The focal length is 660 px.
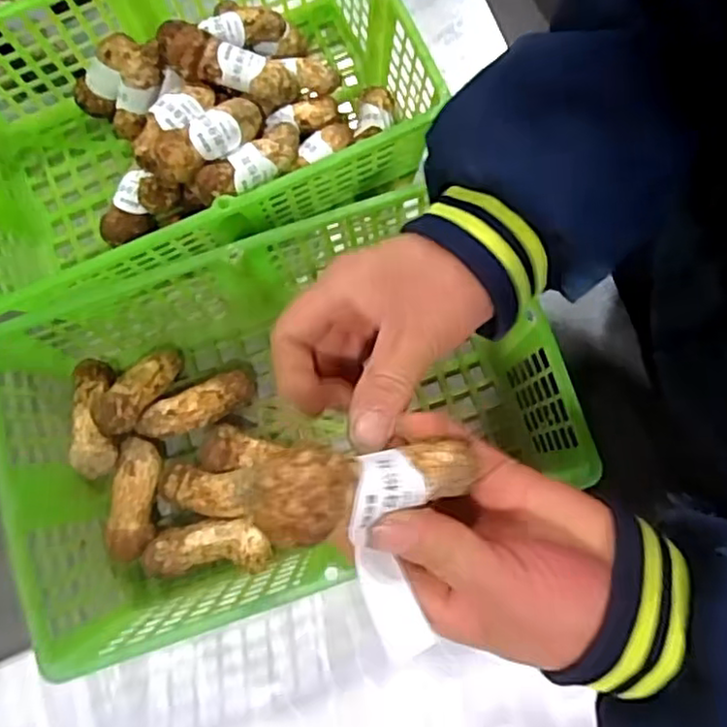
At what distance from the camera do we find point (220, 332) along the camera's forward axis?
20.31 inches

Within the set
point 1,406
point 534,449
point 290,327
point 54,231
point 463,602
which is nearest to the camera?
point 463,602

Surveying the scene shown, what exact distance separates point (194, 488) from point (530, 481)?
0.27m

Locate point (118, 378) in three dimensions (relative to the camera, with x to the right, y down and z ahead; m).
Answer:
(-0.172, 0.009, 0.478)

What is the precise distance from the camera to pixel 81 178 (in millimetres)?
549

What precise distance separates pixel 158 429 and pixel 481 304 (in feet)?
0.95

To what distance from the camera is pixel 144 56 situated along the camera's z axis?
482 millimetres

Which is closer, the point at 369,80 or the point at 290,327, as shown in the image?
the point at 290,327

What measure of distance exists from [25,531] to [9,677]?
0.13 metres

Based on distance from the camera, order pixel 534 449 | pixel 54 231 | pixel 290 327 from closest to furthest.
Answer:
pixel 290 327
pixel 534 449
pixel 54 231

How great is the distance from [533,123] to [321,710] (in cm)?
40.1

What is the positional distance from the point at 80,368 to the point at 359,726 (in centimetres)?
31.1

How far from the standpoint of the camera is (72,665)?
15.51 inches

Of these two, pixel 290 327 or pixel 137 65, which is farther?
pixel 137 65

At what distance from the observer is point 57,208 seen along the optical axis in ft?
1.76

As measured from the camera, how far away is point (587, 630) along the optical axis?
23.6 centimetres

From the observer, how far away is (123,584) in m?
0.49

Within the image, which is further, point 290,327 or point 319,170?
point 319,170

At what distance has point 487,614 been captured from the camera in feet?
0.83

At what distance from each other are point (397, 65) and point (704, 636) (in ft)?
1.38

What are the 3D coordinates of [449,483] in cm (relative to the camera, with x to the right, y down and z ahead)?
(3.4, 4.5, 26.0)

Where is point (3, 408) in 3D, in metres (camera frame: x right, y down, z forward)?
(-0.223, 0.026, 0.426)

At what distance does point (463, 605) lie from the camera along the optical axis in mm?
256
